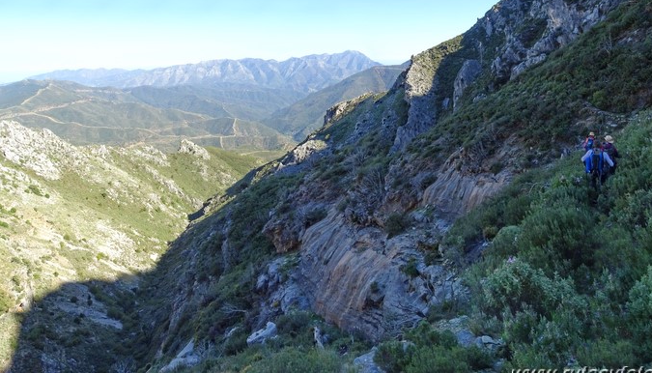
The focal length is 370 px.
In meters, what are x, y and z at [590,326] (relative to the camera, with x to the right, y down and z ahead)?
(3.54, 1.86, 4.92)

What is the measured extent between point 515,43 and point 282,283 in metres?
34.1

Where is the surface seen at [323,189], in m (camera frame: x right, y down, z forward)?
(-0.20, 0.26, 31.82)

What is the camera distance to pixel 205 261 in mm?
43776

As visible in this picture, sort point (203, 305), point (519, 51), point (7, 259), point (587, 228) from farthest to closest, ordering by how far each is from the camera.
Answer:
point (7, 259) > point (519, 51) > point (203, 305) > point (587, 228)

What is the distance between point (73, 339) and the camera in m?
38.6

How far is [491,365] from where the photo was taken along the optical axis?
573cm

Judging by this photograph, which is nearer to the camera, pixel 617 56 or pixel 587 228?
pixel 587 228

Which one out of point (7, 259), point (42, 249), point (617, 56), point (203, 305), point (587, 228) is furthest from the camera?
point (42, 249)

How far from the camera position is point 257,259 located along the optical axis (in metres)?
32.5

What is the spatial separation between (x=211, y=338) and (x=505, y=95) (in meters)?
24.7

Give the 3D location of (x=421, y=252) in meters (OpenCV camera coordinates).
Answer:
(3.82, 2.62, 14.77)

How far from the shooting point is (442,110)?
49.2 meters

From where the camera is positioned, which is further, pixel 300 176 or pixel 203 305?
pixel 300 176

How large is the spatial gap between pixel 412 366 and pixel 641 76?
56.5ft

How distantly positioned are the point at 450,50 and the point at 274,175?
132ft

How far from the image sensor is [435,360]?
589 centimetres

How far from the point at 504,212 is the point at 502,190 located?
84.8 inches

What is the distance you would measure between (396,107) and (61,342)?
52.9 meters

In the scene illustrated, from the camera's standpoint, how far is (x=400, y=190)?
20.8 metres

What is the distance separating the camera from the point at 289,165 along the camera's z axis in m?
77.2

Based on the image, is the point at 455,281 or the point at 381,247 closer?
the point at 455,281

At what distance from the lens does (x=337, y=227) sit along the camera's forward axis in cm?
2331
